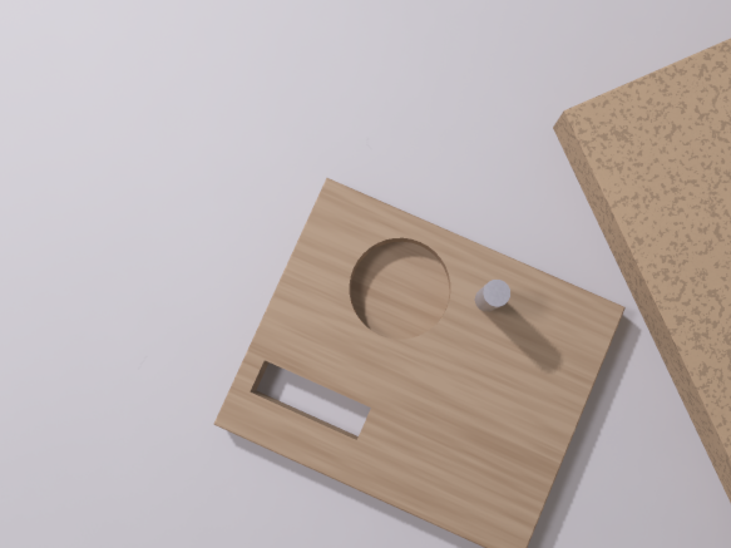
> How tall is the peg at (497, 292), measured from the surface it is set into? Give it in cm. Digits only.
3
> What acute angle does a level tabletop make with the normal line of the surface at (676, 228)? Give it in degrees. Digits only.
90
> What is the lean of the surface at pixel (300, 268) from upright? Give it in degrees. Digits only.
90
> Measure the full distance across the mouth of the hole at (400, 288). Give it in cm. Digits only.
3
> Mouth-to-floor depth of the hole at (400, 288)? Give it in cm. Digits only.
1
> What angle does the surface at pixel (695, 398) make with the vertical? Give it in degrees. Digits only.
1
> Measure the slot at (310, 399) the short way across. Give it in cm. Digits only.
1
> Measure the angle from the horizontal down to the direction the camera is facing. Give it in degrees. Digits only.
84
